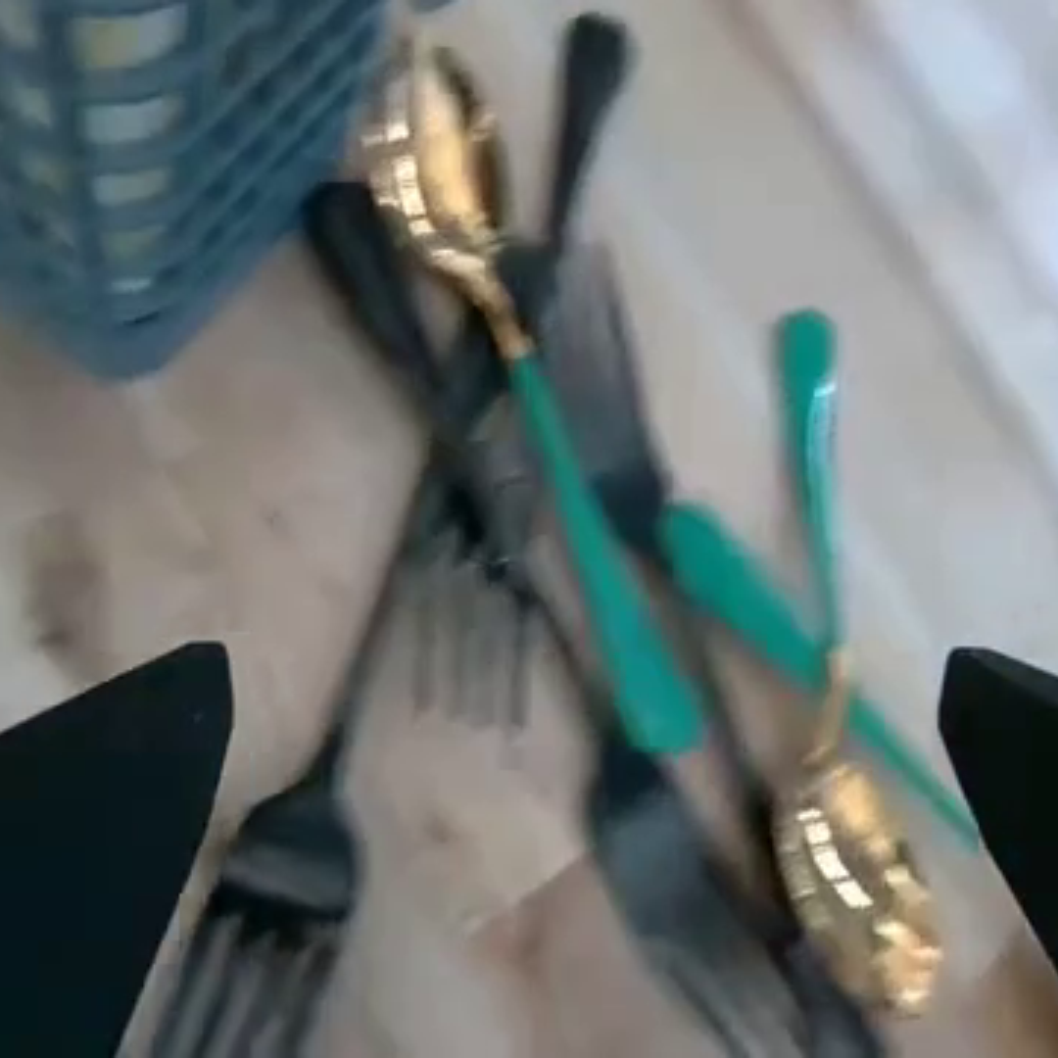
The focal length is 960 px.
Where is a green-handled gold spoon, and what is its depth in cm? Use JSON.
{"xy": [433, 145], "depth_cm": 21.6}
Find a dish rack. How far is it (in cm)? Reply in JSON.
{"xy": [86, 142], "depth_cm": 12.5}
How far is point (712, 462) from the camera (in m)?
0.239
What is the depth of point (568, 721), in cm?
20.8
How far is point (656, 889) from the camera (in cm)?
20.4
